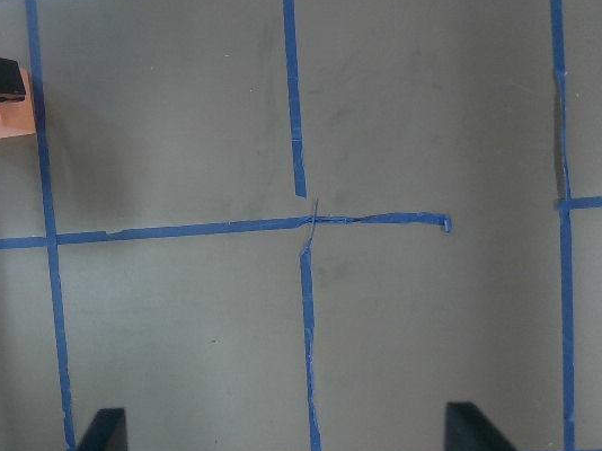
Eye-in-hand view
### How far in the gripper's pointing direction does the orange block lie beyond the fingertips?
about 31.1 cm

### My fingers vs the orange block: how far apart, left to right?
22.0 cm to the left

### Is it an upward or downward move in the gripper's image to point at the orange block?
up

